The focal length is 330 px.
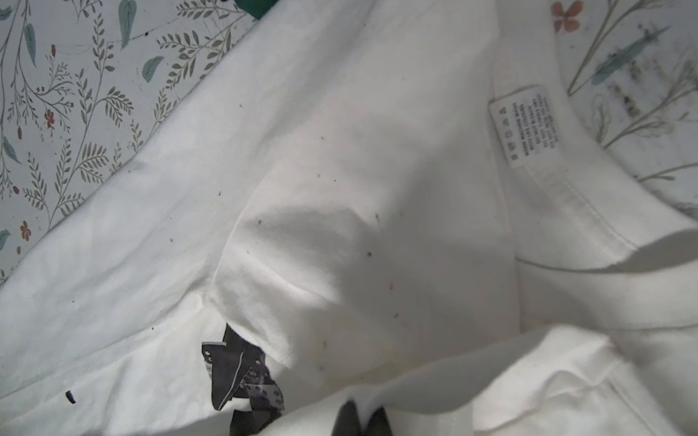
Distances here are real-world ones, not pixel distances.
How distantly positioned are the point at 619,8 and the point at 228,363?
28.0 cm

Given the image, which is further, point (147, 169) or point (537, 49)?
point (147, 169)

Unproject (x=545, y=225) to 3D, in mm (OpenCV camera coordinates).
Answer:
(90, 3, 148)

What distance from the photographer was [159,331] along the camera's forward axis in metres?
0.258

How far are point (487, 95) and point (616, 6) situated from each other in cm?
5.6

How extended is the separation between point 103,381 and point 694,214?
1.344 ft

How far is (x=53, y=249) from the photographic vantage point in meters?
0.296

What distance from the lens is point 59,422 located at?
0.330 m

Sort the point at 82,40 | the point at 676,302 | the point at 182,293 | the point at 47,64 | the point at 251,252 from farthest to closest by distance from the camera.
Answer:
1. the point at 47,64
2. the point at 82,40
3. the point at 182,293
4. the point at 251,252
5. the point at 676,302

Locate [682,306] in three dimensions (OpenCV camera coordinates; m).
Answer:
(0.131, 0.033, 0.124)

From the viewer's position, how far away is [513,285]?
15.4cm

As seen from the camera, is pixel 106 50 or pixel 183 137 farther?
pixel 106 50

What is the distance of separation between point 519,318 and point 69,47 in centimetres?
36.5

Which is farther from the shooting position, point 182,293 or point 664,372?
point 182,293

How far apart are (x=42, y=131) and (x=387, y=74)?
0.312 metres

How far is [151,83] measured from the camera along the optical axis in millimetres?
245

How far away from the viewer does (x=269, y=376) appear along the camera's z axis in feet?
0.720

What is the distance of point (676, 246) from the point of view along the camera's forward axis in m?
0.127

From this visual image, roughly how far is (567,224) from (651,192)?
0.033 m

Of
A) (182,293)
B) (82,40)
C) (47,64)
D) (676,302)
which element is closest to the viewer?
(676,302)

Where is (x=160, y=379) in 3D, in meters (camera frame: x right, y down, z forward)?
(-0.147, 0.119, 0.264)

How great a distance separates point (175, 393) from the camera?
259 mm

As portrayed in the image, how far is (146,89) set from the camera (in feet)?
0.811
